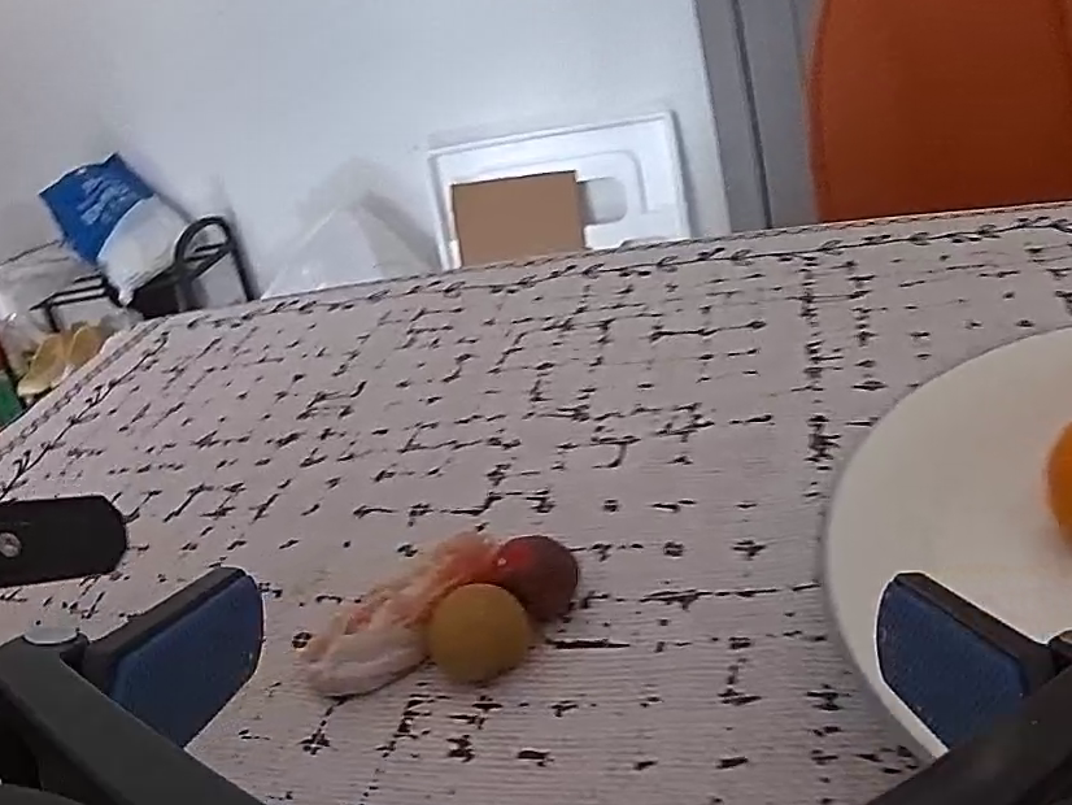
Sharing only one half of the picture, right or left, which half would mostly leave out the white plate seen at column 927, row 423?
A. left
B. right
A
When the white plate seen at column 927, row 423 is dragged toward the photo's centre, which side of it leads, left or right?
A. left
B. right
A
